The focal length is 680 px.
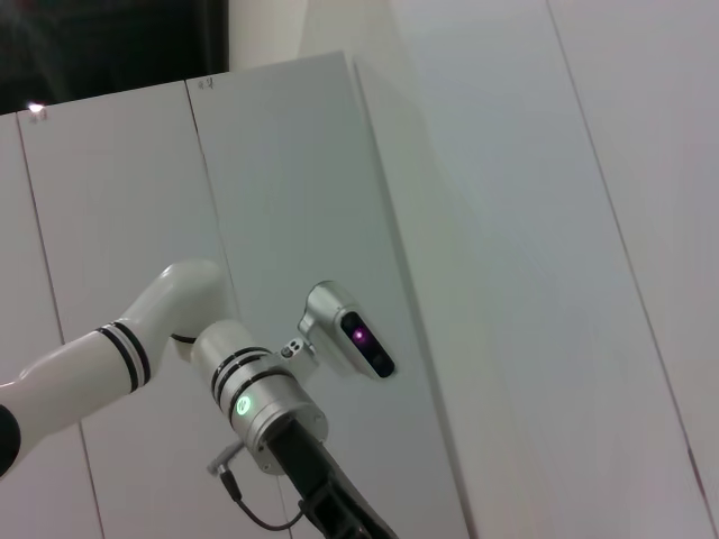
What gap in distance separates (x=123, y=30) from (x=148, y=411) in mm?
2692

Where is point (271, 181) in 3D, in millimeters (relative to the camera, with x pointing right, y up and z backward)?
(-193, 184, -1373)

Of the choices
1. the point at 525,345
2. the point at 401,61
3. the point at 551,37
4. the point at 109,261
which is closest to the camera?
the point at 551,37

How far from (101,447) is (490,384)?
720 millimetres

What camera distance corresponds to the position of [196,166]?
1367 millimetres

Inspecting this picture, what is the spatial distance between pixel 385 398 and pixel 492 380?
33.0 centimetres

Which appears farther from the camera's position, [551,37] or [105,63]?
[105,63]

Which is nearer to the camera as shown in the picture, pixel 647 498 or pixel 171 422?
pixel 647 498

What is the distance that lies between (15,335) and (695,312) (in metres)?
1.164

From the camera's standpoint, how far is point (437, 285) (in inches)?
45.61

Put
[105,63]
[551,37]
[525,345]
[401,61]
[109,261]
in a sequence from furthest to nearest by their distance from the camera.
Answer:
[105,63] > [109,261] > [401,61] > [525,345] > [551,37]

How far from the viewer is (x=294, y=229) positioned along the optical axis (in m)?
1.357

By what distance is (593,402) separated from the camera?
0.778 m

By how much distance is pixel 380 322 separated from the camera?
1331 millimetres

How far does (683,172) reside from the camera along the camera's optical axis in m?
0.576

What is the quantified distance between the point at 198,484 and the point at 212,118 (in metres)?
0.716

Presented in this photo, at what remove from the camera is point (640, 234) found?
64.4 cm

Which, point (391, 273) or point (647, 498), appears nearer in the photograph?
point (647, 498)

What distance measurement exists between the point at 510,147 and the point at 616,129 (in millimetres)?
197

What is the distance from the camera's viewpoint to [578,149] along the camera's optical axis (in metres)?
0.708

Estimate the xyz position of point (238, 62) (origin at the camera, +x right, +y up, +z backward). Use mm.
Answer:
(-488, 801, -2603)

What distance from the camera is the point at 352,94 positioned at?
55.70 inches

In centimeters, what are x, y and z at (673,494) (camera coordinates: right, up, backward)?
(30.4, -22.0, -68.0)
